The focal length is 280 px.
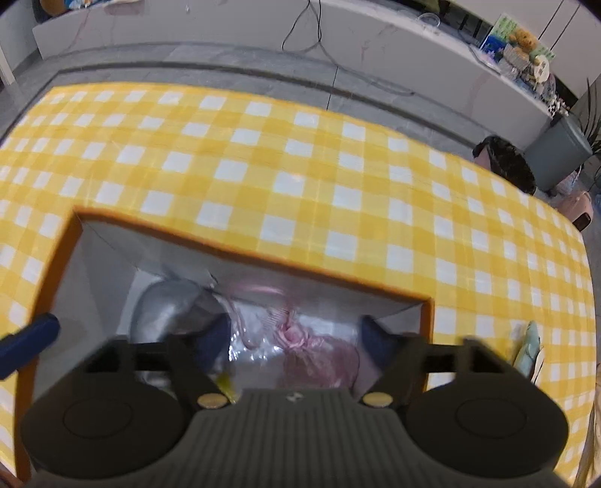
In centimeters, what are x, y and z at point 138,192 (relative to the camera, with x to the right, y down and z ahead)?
(-15.3, -5.9, 24.1)

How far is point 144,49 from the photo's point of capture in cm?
95.8

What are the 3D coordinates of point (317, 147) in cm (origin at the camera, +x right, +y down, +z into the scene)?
(2.5, -11.5, 29.2)

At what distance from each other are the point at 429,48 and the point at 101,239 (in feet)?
4.087

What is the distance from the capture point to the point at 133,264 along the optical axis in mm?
194

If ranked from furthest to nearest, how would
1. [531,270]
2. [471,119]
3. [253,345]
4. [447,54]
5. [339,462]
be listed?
[471,119], [447,54], [531,270], [253,345], [339,462]

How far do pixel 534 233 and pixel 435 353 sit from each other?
400 mm

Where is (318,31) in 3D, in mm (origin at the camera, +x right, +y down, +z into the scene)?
(94, -892, 874)

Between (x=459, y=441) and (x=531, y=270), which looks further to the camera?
(x=531, y=270)

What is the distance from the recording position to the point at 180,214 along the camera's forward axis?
0.787 ft

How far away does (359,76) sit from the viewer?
1018 millimetres

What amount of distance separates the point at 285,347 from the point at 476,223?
26.8 centimetres

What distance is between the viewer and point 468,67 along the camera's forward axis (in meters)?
0.820

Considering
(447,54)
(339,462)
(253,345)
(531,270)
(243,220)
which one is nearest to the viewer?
(339,462)

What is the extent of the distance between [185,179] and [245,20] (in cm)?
108.4

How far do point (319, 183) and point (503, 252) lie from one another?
9.76 inches

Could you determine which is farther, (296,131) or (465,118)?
(465,118)

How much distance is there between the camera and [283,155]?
0.280 m

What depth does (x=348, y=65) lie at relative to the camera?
0.999 metres

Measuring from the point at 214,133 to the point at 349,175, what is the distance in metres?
0.153

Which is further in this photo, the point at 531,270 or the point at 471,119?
the point at 471,119

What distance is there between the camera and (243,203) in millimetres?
253

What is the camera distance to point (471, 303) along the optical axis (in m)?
0.251
